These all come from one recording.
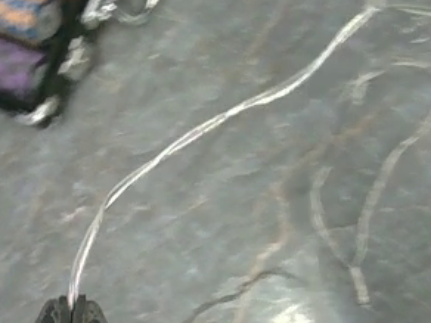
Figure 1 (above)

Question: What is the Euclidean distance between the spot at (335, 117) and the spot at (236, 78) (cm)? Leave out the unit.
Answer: 7

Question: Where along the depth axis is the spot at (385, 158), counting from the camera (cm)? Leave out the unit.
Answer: 44

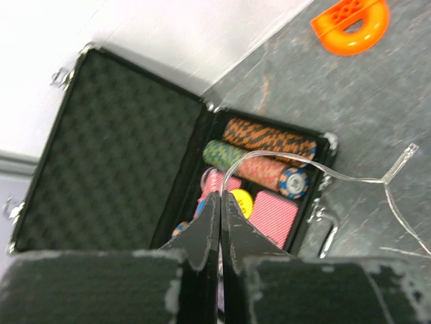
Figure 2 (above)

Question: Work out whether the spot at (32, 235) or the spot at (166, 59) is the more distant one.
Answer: spot at (166, 59)

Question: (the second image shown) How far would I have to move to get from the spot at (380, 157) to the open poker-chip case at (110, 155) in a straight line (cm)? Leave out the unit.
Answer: 38

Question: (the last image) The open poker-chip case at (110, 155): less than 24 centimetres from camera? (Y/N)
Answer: N.

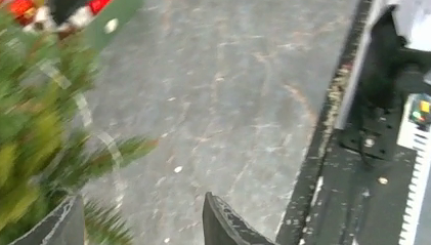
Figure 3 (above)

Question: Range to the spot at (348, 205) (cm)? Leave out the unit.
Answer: 60

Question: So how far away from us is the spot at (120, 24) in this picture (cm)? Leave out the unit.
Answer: 69

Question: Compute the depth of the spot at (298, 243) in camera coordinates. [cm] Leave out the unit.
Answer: 57

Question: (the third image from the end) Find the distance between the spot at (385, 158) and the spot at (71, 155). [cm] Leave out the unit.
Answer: 23

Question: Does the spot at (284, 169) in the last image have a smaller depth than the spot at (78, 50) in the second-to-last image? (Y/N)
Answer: N.

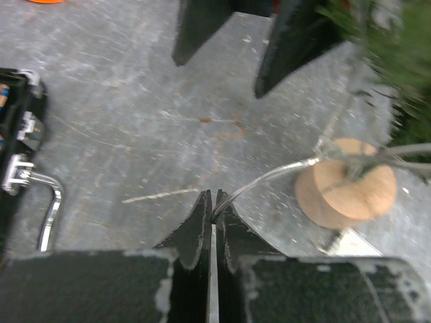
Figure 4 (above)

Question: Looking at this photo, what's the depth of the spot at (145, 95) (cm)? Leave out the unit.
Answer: 32

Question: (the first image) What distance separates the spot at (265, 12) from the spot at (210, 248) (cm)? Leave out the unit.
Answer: 17

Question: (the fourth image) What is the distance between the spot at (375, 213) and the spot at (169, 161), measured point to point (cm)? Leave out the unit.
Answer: 19

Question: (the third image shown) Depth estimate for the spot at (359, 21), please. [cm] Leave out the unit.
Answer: 74

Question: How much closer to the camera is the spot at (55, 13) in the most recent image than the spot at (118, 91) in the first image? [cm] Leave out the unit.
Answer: 15

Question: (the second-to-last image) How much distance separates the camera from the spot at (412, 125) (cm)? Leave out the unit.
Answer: 66

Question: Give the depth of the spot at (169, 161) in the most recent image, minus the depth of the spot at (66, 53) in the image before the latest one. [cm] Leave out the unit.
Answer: -6

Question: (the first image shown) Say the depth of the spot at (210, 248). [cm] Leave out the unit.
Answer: 46

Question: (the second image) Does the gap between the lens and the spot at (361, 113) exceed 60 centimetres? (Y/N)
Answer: N.

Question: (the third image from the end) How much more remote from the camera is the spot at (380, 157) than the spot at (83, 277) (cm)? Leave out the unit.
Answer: 34

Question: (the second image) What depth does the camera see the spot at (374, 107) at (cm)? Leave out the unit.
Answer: 39

